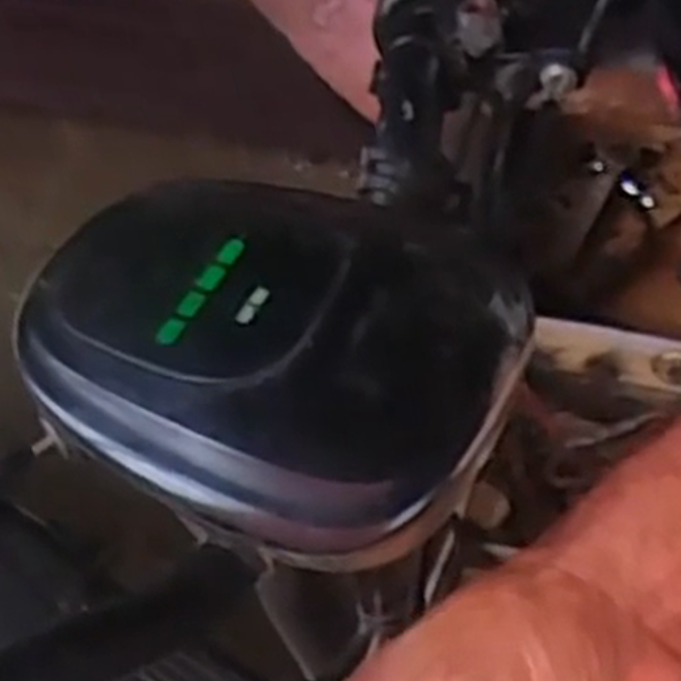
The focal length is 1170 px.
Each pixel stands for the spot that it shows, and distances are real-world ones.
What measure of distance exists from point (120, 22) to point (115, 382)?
1.446 m

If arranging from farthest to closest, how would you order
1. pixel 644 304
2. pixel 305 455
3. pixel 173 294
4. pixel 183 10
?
pixel 183 10
pixel 644 304
pixel 173 294
pixel 305 455

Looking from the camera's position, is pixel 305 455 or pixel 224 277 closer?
pixel 305 455

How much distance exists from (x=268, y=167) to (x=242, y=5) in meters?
0.350

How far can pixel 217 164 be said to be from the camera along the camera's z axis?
189.0 centimetres

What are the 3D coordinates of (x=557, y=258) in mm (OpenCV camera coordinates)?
(194, -73, 1064)

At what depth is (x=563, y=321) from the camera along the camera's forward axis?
0.948 m

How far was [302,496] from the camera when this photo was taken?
1.002ft

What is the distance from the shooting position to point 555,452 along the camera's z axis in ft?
4.432

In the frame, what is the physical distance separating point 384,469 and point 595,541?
0.234 feet

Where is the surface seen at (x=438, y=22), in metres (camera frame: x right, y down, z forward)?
(0.036, -0.119, 0.441)

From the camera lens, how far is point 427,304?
326 mm

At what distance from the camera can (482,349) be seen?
31.8 centimetres

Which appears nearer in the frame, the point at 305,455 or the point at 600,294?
the point at 305,455

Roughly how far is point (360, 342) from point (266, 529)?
56 millimetres

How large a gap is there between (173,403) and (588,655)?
0.130m

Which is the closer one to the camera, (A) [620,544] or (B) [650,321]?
(A) [620,544]

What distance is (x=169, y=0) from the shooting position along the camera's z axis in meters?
1.626

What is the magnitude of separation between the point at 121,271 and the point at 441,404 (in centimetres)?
10.8

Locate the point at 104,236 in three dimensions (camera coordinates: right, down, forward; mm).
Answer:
(-73, -32, 360)

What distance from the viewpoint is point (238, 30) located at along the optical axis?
1614 mm

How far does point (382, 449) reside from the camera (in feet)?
1.004

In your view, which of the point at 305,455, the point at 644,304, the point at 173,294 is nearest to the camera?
the point at 305,455
